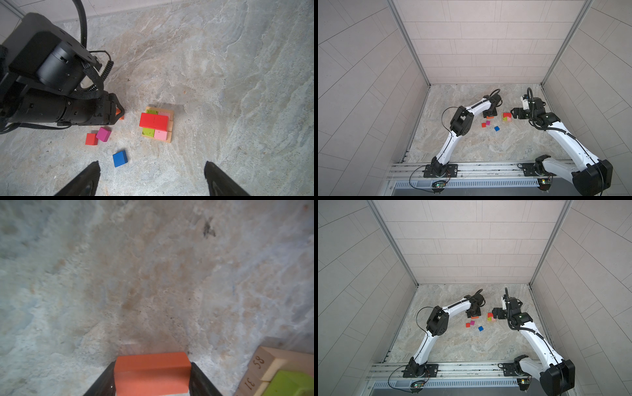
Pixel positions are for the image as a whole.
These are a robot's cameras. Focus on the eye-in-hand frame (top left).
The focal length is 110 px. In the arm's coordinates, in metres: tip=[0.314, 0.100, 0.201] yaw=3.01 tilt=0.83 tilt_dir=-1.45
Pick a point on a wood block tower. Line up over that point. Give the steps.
Wood block tower: at (157, 124)
Spot straight below the gripper: (169, 154)
Gap right in the picture ≈ -0.019 m
Gap up in the picture ≈ 0.057 m
Picture right, in the arm's axes = (cos(yaw), sin(yaw)) = (cos(3.01), sin(3.01)) = (-0.991, 0.131)
Picture up, in the arm's axes = (-sin(yaw), cos(yaw)) = (-0.131, -0.991)
Move = gap right × picture right + gap up × picture up = -0.019 × (-0.991, 0.131) + 0.057 × (-0.131, -0.991) = (0.011, -0.059) m
Goal = tip + move = (0.314, 0.100) + (0.011, -0.059) = (0.325, 0.041) m
Distance to move = √(0.011² + (-0.059)²) = 0.060 m
Lined up before moving (within 0.02 m)? 0.060 ≥ 0.02, so no
